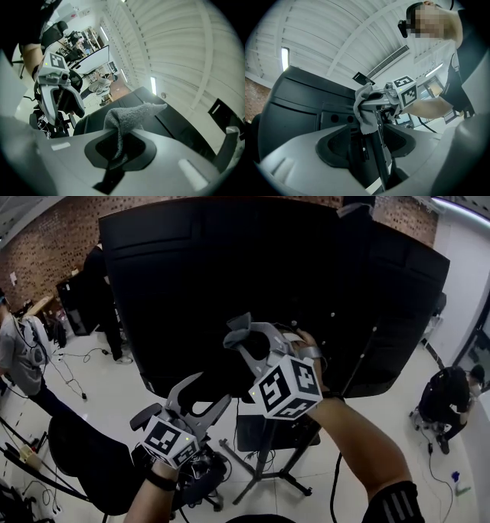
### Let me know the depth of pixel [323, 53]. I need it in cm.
about 98.0 cm

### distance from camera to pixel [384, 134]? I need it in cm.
about 8.2 cm

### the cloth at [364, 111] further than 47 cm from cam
no

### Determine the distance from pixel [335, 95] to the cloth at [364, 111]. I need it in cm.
about 24.2 cm

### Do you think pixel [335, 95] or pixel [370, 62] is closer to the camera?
pixel [335, 95]

